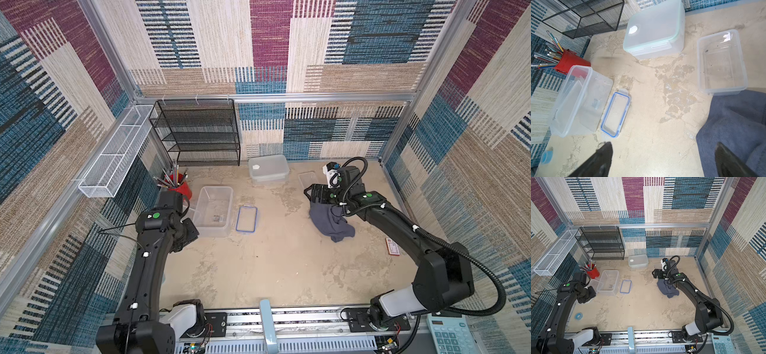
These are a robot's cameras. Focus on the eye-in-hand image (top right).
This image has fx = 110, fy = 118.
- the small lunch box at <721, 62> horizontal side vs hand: Right
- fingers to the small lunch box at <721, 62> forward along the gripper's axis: 21.5 centimeters
